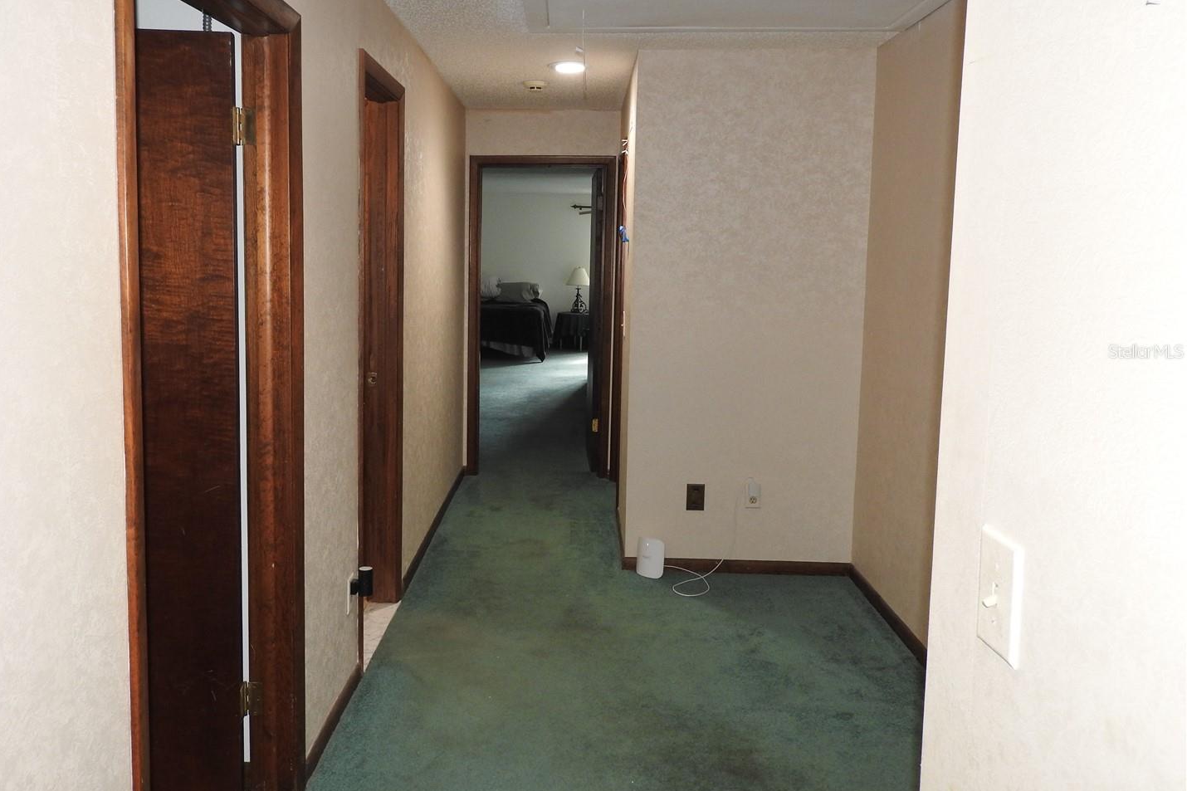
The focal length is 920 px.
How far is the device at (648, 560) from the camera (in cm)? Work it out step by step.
Edge pixels: (650, 537), (650, 579)
True span ≈ 19.2 cm
Span in pixels = 579 − 537 = 42 px
Distance = focal length × true span / span in pixels = 920 × 19.2 / 42 = 420.6 cm
